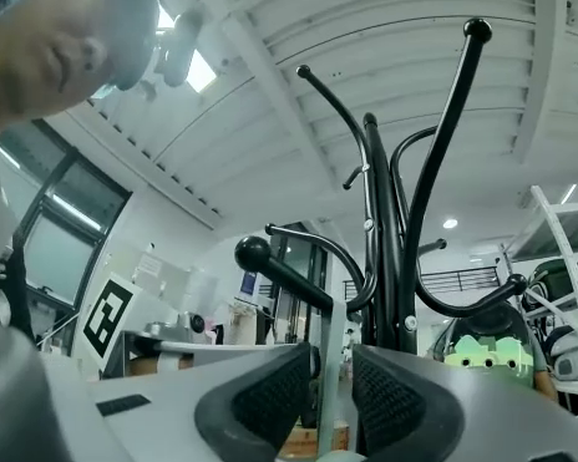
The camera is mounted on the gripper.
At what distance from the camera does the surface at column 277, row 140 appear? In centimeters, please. The depth is 169.9 centimeters.
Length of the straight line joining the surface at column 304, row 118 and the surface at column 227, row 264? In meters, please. Approximately 2.469 meters.
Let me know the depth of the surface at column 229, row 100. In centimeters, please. Looks like 143.5 centimeters.
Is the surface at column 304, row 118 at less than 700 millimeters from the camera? no
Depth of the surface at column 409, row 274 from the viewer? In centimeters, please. Depth: 13.0 centimeters.
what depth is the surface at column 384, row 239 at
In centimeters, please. Roughly 16.9 centimeters.
